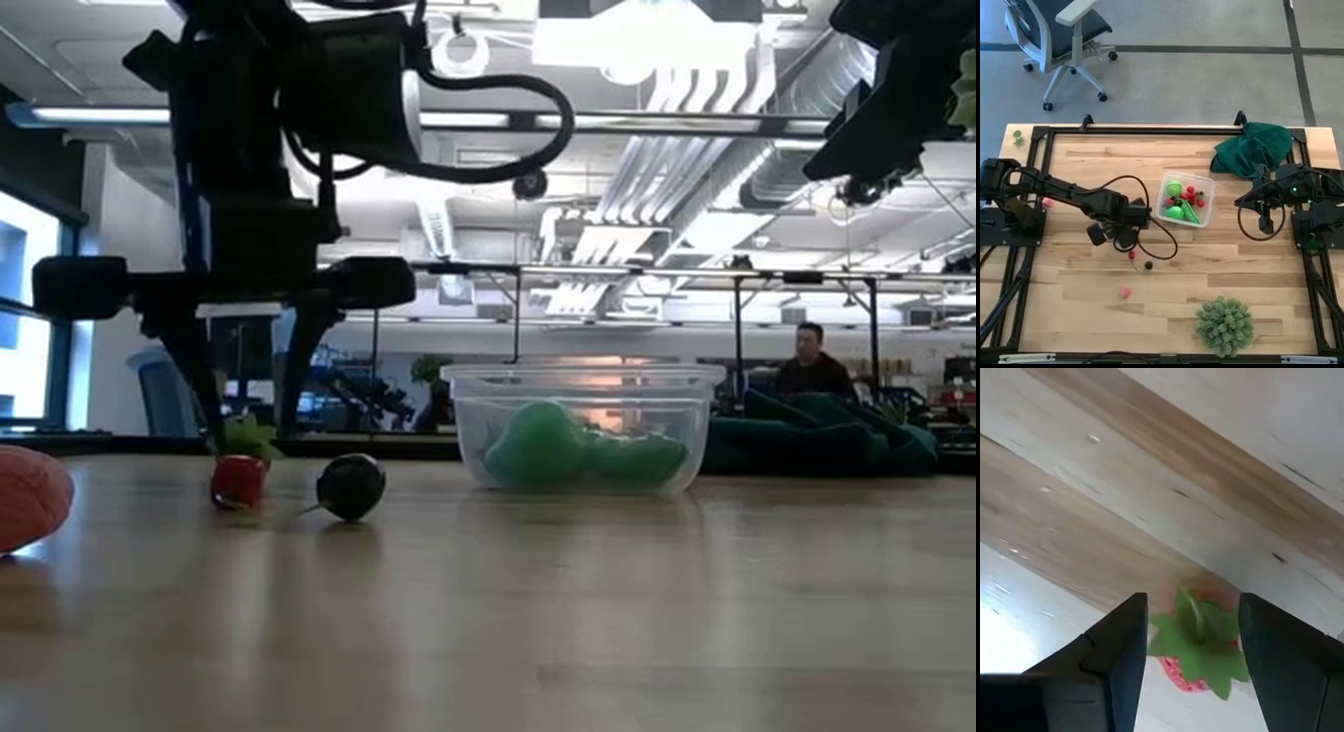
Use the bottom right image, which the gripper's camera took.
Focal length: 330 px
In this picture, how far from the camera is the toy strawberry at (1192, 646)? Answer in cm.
12.5
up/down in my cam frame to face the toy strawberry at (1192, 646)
down
